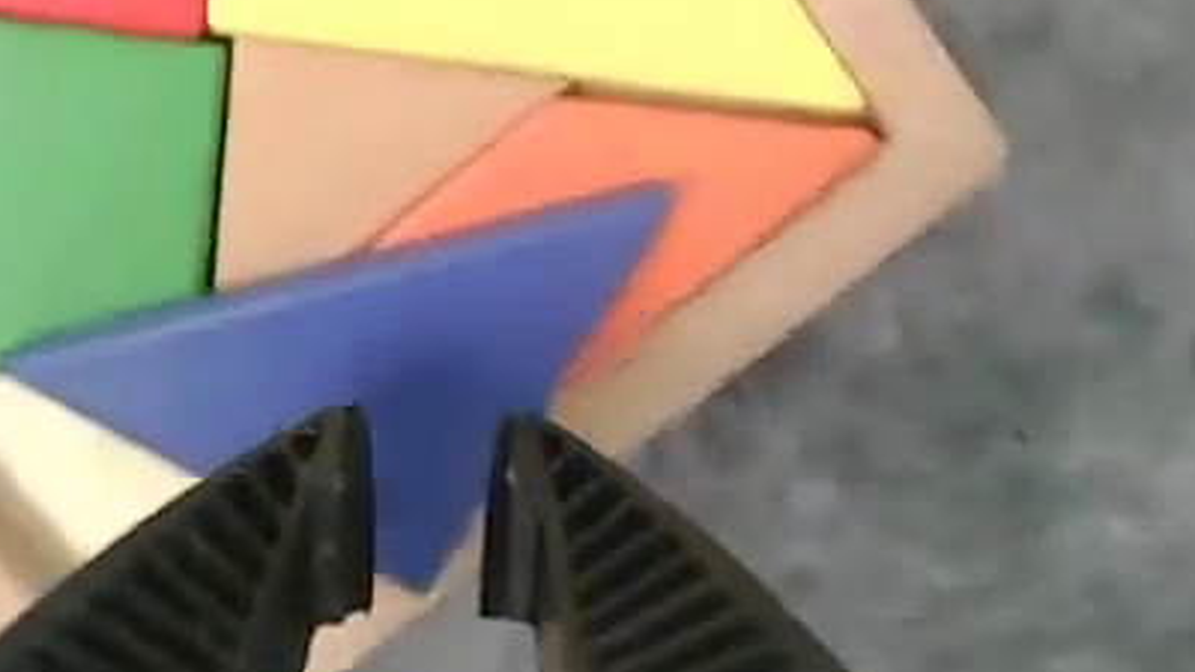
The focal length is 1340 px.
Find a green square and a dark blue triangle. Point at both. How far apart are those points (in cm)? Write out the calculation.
Green square: at (34, 162), depth ≈ 13.6 cm
Dark blue triangle: at (443, 336), depth ≈ 14.1 cm
Gap across the image ≈ 4.5 cm
Depth gap = 14.1 − 13.6 = 0.5 cm
Total distance = √(gap across the image² + depth gap²) = √(4.5² + 0.5²) = 4.5 cm
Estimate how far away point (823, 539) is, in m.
0.160
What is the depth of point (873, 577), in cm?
16.1
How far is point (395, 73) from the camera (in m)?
0.139
